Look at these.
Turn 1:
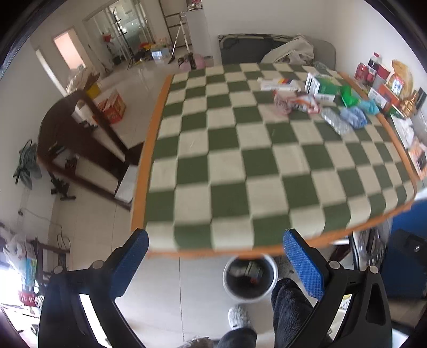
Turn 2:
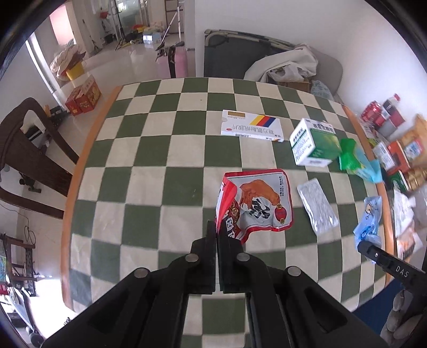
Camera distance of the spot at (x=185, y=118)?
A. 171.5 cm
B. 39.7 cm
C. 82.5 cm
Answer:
B. 39.7 cm
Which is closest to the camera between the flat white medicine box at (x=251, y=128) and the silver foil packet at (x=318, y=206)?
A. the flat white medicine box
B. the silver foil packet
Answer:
B. the silver foil packet
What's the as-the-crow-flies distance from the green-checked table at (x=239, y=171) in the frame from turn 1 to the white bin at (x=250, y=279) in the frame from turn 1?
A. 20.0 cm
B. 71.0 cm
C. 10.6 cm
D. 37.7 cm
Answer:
B. 71.0 cm
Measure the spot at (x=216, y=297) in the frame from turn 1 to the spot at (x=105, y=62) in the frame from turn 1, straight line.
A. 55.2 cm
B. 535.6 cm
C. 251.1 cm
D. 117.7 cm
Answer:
B. 535.6 cm
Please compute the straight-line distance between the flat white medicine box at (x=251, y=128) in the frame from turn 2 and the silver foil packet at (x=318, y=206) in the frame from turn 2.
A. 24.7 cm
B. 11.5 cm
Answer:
A. 24.7 cm
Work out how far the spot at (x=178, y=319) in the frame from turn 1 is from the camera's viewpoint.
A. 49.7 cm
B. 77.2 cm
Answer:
B. 77.2 cm
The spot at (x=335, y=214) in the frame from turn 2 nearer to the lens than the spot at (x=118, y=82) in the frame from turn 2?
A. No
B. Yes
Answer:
B. Yes
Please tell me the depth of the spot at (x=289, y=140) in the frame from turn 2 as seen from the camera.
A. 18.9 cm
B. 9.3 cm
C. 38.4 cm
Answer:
C. 38.4 cm
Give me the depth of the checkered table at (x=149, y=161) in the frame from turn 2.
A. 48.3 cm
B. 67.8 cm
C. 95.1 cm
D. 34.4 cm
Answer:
D. 34.4 cm
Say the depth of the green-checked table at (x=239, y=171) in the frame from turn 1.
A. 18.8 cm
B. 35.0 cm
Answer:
B. 35.0 cm
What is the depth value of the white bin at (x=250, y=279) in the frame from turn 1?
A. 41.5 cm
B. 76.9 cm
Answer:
B. 76.9 cm
